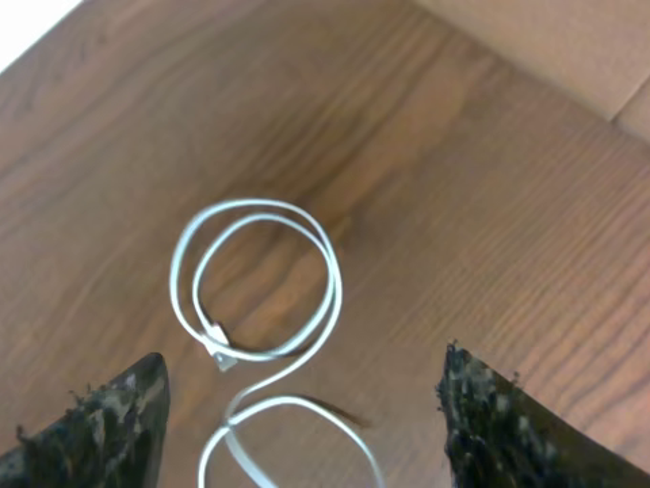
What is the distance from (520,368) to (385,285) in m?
0.09

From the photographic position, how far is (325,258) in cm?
28.5

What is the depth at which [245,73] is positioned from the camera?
339 mm

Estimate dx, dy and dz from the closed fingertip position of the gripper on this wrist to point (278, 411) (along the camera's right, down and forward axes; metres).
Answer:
(-0.022, 0.066, 0.167)

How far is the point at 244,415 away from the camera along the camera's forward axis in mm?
264

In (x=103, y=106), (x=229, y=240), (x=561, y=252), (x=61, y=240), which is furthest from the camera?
(x=103, y=106)

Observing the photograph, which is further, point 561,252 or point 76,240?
point 76,240

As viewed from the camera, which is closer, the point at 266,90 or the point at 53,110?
the point at 266,90

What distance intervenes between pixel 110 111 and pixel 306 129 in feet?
0.55

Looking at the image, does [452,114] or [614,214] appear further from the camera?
[452,114]

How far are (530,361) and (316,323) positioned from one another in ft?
0.40

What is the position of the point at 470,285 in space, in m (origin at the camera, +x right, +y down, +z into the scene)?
(0.086, 0.025, 0.268)

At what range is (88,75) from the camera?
1.196 feet

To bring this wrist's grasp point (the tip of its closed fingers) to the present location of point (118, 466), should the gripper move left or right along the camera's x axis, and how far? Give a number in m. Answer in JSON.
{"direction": "left", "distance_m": 0.030}

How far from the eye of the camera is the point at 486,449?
0.268 feet

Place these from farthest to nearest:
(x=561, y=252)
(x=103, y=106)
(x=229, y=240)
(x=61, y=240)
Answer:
(x=103, y=106) > (x=61, y=240) > (x=229, y=240) > (x=561, y=252)

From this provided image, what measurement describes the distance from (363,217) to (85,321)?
206 millimetres

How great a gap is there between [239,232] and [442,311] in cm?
14.1

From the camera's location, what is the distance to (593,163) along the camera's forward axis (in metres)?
0.28

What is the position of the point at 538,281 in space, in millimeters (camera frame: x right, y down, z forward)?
(123, 22, 263)

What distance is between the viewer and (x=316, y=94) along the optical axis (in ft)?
1.06

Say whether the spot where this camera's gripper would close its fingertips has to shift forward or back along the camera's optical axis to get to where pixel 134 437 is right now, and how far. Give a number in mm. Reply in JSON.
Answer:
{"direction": "back", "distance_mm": 17}

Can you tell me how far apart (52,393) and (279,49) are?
30.0 centimetres

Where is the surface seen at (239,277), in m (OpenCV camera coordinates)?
(-0.058, 0.022, 0.290)

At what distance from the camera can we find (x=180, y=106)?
339mm

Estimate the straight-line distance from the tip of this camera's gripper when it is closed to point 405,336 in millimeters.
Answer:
179

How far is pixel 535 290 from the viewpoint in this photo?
0.858 ft
